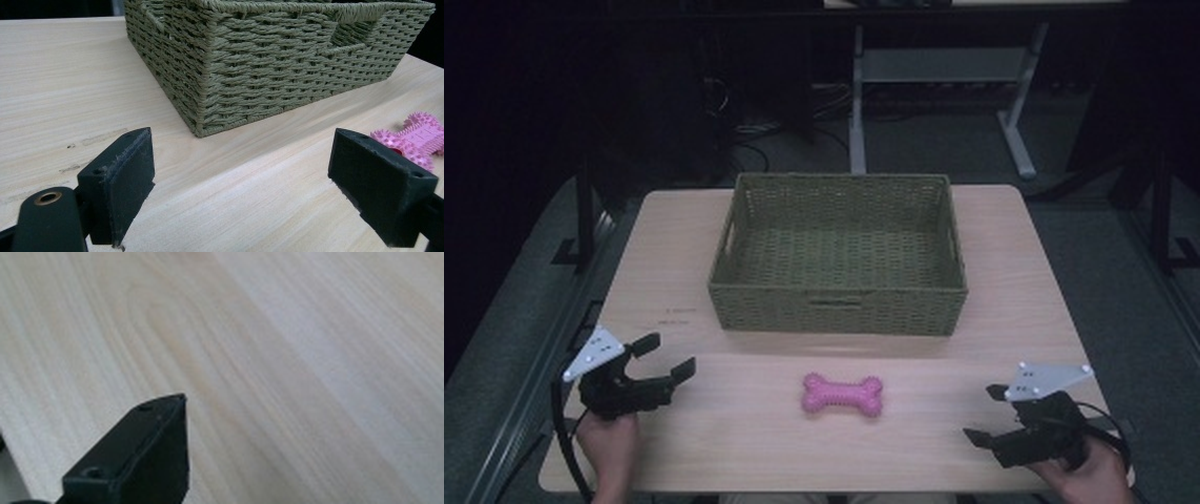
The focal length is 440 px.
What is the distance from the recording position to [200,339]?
0.179 meters

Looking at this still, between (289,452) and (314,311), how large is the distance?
2.35 inches

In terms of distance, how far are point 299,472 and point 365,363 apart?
49mm

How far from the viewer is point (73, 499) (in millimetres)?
68

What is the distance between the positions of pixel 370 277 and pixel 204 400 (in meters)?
0.086

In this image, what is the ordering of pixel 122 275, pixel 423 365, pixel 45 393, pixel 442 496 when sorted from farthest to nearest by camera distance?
pixel 122 275 → pixel 45 393 → pixel 423 365 → pixel 442 496

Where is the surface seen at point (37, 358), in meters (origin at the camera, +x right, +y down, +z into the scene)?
(-0.072, -0.008, 0.188)

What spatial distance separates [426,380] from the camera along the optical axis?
155mm

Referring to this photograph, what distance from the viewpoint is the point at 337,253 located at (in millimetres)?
186

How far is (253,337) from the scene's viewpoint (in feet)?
0.576

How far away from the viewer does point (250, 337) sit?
6.92 inches

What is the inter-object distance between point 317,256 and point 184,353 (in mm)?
71

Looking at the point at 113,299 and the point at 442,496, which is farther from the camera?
the point at 113,299

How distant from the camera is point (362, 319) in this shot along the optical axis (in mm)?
171

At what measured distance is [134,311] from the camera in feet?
0.624

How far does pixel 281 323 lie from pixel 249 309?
15 millimetres

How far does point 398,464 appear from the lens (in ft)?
0.472

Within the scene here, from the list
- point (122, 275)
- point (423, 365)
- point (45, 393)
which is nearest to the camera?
point (423, 365)

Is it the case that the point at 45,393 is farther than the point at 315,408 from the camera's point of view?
Yes

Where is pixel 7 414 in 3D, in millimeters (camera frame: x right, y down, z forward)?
(-79, 14, 178)

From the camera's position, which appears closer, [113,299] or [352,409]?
[352,409]

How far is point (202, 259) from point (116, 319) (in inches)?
1.78

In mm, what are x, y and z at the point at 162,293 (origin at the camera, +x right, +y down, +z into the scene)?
(-24, -36, 192)
